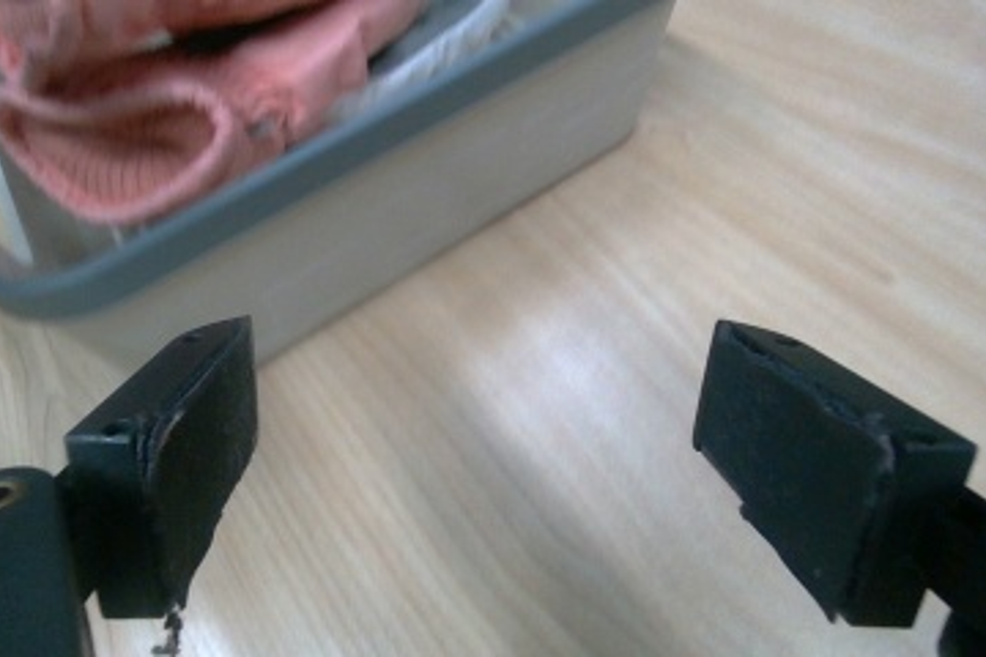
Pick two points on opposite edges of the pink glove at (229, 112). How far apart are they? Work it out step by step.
Actual size ~ 12.7 cm
Edge pixels: (21, 165), (366, 78)
Size in pixels = sqrt((366 - 21)**2 + (165 - 78)**2) = 356 px
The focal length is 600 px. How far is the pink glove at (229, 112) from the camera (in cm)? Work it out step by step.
Distance from the camera = focal length * actual size / size in pixels = 600 * 12.7 / 356 = 21.4 cm
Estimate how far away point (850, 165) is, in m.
0.245
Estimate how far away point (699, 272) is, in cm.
22.8
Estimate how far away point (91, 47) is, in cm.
19.3
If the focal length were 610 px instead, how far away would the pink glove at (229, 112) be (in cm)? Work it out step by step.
Distance from the camera = focal length * actual size / size in pixels = 610 * 12.7 / 356 = 21.8 cm
